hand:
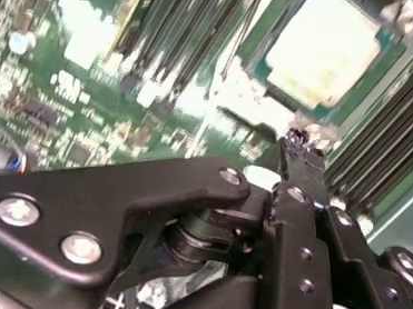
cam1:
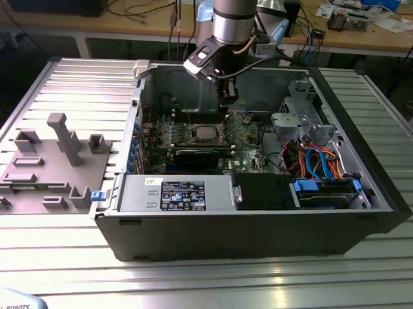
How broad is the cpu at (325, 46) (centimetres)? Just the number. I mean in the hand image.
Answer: 4.3
